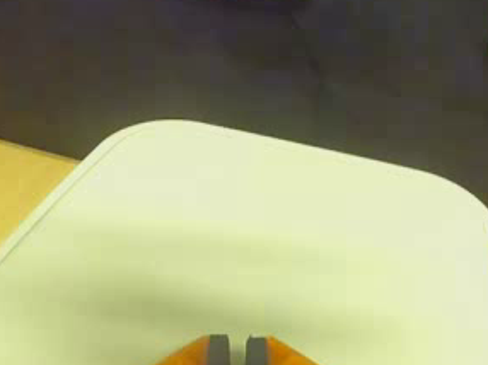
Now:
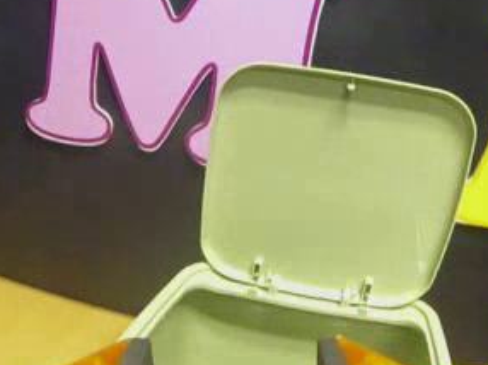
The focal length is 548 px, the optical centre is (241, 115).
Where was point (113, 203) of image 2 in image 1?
[64, 30]
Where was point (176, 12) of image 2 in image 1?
out of view
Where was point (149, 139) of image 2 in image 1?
out of view
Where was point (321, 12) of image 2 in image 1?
out of view
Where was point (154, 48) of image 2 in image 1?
out of view
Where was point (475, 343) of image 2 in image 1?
out of view
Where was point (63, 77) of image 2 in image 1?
out of view
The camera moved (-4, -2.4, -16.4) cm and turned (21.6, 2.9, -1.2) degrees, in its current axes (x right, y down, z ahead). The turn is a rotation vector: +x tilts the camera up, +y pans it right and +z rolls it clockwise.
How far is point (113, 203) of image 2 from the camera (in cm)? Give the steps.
In image 1: (64, 30)
Lens distortion: too large to triangulate
Estimated depth ≈ 67.1 cm
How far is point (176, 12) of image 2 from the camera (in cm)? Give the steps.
In image 1: out of view, so can't triangulate
Estimated depth ≈ 57.5 cm
